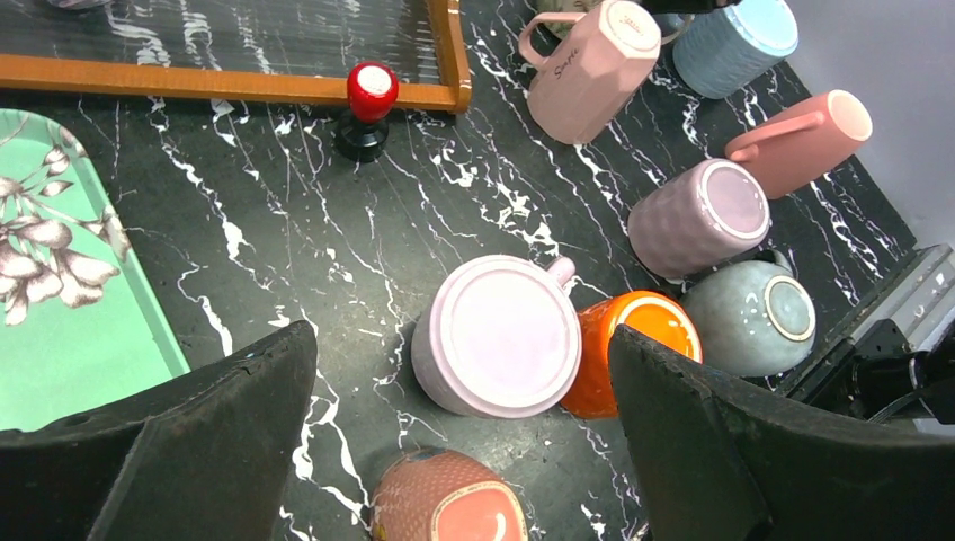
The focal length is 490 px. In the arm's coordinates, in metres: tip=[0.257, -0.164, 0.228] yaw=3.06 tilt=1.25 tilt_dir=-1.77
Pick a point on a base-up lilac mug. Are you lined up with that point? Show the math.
Base-up lilac mug: pixel (496, 340)
Spot straight below the gripper: (360, 401)
Error right in the image ≈ 0.067 m
Error up in the image ≈ 0.031 m
Image right, in the arm's axes = (cos(yaw), sin(yaw)) = (cos(3.06), sin(3.06)) = (-0.997, 0.082)
Image up, in the arm's axes = (-sin(yaw), cos(yaw)) = (-0.082, -0.997)
Move = error right * image right + error up * image up = 0.067 * (-0.997, 0.082) + 0.031 * (-0.082, -0.997) = (-0.069, -0.025) m
New position = tip + move = (0.257, -0.164) + (-0.069, -0.025) = (0.188, -0.189) m
Length of the move = sqrt((-0.069)^2 + (-0.025)^2) = 0.073 m
Lined up (within 0.02 m)? 0.073 >= 0.02, so no
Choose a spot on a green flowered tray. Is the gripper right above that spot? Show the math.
Green flowered tray: pixel (88, 340)
Spot straight below the gripper: (360, 401)
Error right in the image ≈ -0.167 m
Error up in the image ≈ 0.028 m
Image right, in the arm's axes = (cos(yaw), sin(yaw)) = (cos(3.06), sin(3.06)) = (-0.997, 0.082)
Image up, in the arm's axes = (-sin(yaw), cos(yaw)) = (-0.082, -0.997)
Move = error right * image right + error up * image up = -0.167 * (-0.997, 0.082) + 0.028 * (-0.082, -0.997) = (0.164, -0.042) m
New position = tip + move = (0.257, -0.164) + (0.164, -0.042) = (0.421, -0.206) m
Length of the move = sqrt(0.164^2 + (-0.042)^2) = 0.169 m
Lined up (within 0.02 m)? 0.169 >= 0.02, so no
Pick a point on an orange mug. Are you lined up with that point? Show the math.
Orange mug: pixel (644, 310)
Spot straight below the gripper: (360, 401)
Error right in the image ≈ 0.177 m
Error up in the image ≈ 0.060 m
Image right, in the arm's axes = (cos(yaw), sin(yaw)) = (cos(3.06), sin(3.06)) = (-0.997, 0.082)
Image up, in the arm's axes = (-sin(yaw), cos(yaw)) = (-0.082, -0.997)
Move = error right * image right + error up * image up = 0.177 * (-0.997, 0.082) + 0.060 * (-0.082, -0.997) = (-0.181, -0.045) m
New position = tip + move = (0.257, -0.164) + (-0.181, -0.045) = (0.076, -0.209) m
Length of the move = sqrt((-0.181)^2 + (-0.045)^2) = 0.187 m
Lined up (within 0.02 m)? 0.187 >= 0.02, so no
